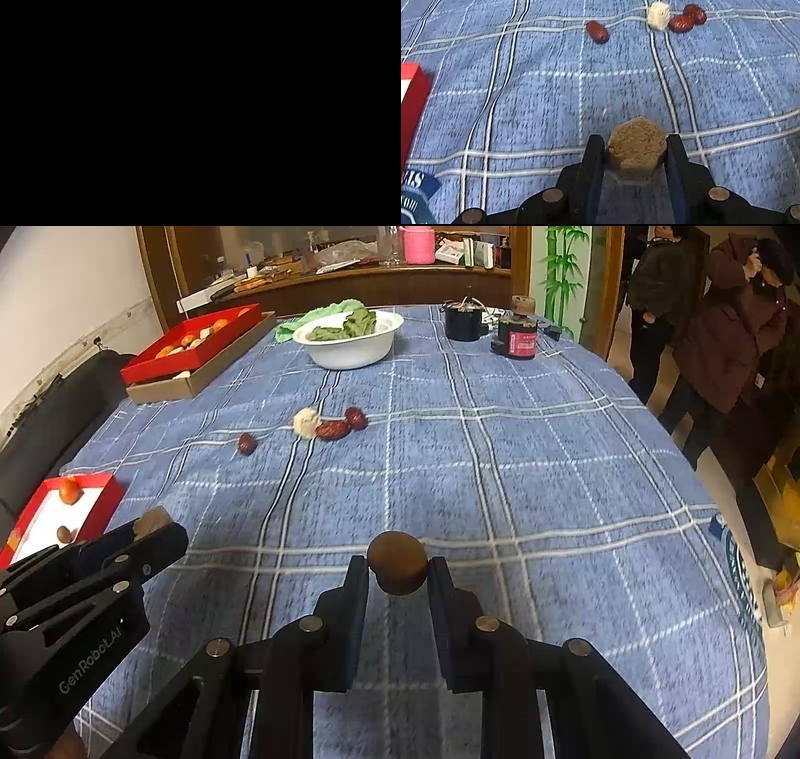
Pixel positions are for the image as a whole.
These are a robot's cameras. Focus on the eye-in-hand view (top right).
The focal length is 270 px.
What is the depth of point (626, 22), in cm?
28.1
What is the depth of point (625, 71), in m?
0.236
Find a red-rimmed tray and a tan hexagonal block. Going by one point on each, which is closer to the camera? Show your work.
Red-rimmed tray: pixel (408, 97), depth ≈ 17.8 cm
Tan hexagonal block: pixel (637, 146), depth ≈ 11.0 cm
Compare the depths: 11.0 < 17.8
Answer: tan hexagonal block
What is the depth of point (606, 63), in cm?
24.1
